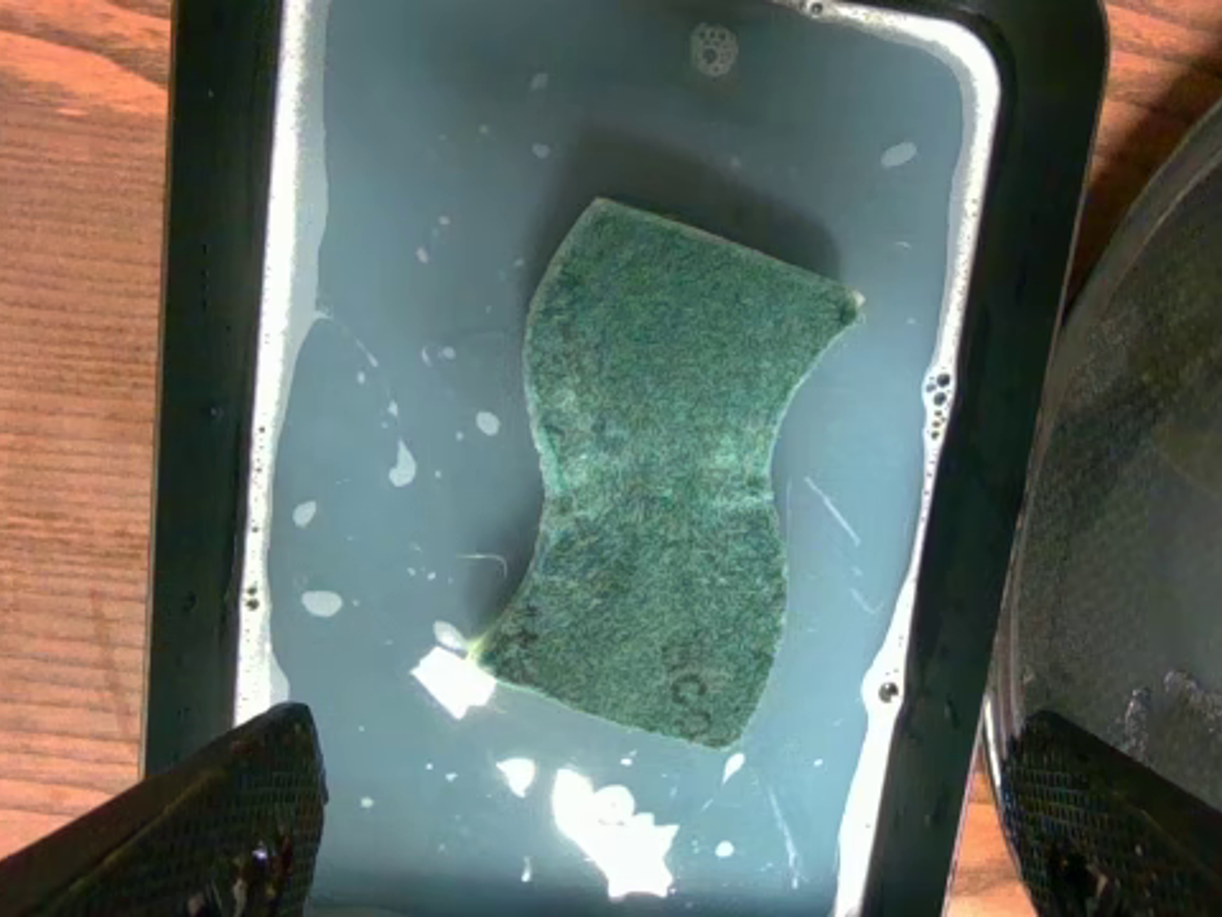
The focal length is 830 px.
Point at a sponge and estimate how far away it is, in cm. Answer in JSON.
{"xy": [660, 485], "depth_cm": 19.3}
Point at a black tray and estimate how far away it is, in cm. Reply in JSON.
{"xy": [1037, 77], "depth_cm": 19.6}
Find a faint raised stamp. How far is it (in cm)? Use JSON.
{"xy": [1218, 724], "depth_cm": 24.4}
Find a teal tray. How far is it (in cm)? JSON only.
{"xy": [215, 383], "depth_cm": 18.3}
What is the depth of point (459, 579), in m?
0.21
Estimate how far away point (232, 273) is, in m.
0.18
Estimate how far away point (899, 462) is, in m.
0.22
